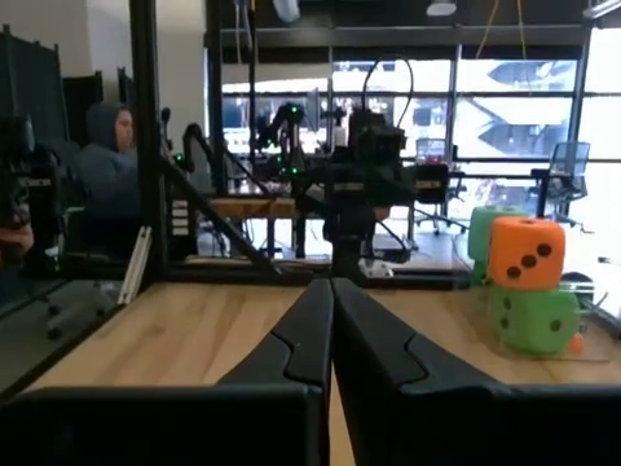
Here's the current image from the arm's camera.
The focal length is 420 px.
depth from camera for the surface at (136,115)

Looks like 0.72 meters.

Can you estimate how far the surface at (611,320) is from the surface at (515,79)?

It comes to 4.65 meters.

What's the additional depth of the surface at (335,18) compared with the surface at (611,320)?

Estimated 3.94 meters.

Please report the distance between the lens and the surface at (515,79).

4.46 meters from the camera.

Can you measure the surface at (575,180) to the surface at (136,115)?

Roughly 4.95 meters in a straight line.

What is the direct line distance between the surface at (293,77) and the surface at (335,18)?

It comes to 0.74 meters.

